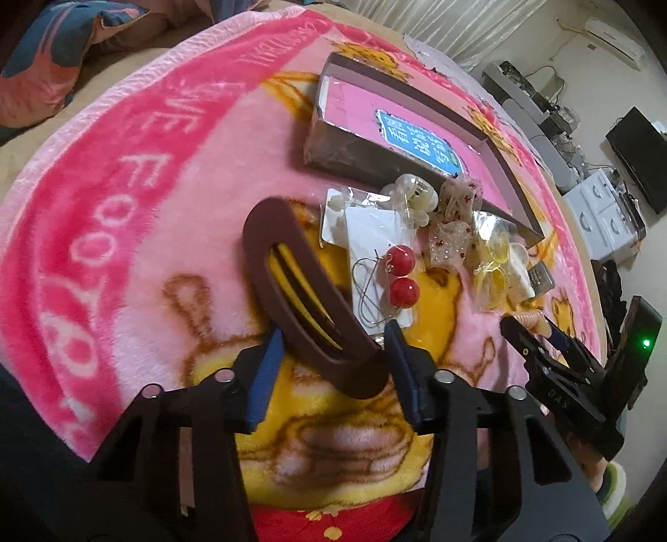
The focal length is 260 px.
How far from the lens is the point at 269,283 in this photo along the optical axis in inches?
4.52

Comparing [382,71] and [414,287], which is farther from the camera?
[382,71]

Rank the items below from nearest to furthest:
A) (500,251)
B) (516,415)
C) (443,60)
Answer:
(516,415), (500,251), (443,60)

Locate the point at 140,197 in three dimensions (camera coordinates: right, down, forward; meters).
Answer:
(-0.117, -0.041, 0.120)

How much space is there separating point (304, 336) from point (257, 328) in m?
0.02

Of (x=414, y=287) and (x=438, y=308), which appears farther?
(x=438, y=308)

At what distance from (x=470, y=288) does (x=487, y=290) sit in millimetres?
17

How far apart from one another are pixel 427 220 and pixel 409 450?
15.6cm

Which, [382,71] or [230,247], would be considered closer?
[230,247]

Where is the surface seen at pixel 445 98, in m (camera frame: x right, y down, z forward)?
(0.272, -0.403, 0.480)

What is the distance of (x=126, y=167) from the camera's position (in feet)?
0.41

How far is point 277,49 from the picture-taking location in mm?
287

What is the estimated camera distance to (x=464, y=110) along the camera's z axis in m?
0.50

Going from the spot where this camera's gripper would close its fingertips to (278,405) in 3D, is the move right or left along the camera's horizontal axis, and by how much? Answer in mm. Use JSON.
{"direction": "left", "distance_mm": 26}

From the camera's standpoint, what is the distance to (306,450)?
0.11 m

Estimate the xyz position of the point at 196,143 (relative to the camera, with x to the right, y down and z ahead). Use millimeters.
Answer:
(-99, -89, 152)

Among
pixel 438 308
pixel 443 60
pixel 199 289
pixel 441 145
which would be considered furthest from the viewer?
pixel 443 60

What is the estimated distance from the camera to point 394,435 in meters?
0.12

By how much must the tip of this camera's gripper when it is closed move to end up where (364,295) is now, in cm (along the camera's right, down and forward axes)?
(1.7, -1.9, 0.2)

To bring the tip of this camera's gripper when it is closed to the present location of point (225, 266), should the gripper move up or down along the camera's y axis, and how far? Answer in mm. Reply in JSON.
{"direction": "up", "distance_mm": 34}

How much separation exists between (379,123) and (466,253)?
0.589 ft

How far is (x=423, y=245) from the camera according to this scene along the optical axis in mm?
190

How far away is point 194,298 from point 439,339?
0.478 feet

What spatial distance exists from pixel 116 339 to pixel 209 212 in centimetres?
8.7

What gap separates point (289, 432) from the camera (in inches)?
4.20

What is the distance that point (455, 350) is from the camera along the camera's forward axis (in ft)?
0.50

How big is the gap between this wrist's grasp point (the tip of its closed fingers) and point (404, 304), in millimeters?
42
